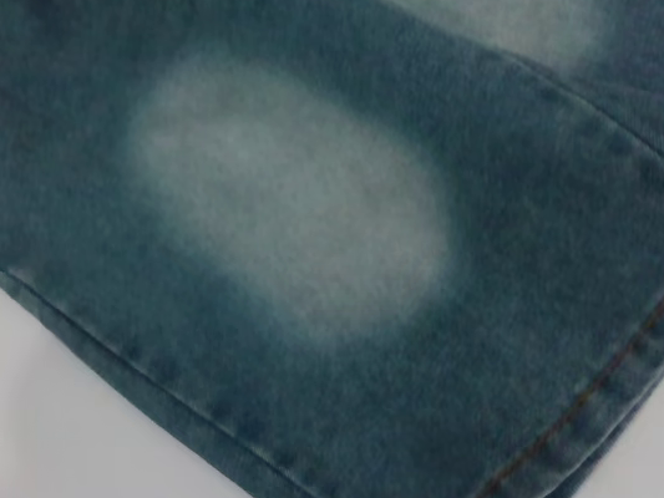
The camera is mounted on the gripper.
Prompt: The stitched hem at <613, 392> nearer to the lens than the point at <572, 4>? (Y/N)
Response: Y

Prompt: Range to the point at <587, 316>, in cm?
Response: 27.4

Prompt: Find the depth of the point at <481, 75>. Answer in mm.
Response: 305

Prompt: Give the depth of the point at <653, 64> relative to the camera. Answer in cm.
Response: 29.5

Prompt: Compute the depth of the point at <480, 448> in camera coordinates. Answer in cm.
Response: 27.1

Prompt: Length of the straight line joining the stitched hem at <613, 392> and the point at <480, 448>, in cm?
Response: 5.0

